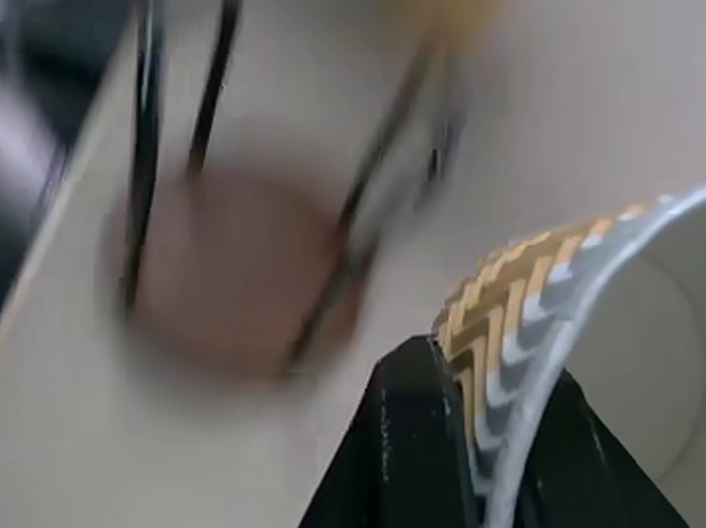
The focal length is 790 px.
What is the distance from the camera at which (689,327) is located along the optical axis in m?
0.13

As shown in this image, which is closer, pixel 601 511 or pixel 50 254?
pixel 601 511

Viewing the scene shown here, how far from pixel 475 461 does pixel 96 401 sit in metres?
0.23

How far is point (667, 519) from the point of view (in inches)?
2.47

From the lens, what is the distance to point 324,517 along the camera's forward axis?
65 millimetres

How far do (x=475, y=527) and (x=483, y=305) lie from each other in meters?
0.03

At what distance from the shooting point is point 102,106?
0.987ft

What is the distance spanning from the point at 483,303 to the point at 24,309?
22.7cm

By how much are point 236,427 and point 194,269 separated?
5.9cm

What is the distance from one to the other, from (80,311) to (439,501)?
0.24 m

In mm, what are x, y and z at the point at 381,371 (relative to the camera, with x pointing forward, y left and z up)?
(76, -3, -10)

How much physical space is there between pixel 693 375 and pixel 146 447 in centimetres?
19.2

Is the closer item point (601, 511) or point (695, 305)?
point (601, 511)

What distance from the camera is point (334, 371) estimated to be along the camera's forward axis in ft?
0.96

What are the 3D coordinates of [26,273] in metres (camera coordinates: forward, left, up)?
(0.277, 0.114, -0.004)

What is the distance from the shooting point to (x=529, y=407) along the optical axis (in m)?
0.07

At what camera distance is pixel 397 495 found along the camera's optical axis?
0.06 meters

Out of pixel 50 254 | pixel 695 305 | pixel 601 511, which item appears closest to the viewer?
pixel 601 511

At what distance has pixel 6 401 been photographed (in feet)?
0.86

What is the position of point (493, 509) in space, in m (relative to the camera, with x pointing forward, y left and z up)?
(0.063, -0.011, -0.020)

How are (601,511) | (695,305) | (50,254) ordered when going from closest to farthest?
(601,511) < (695,305) < (50,254)

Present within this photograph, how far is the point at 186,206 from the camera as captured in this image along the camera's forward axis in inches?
11.60
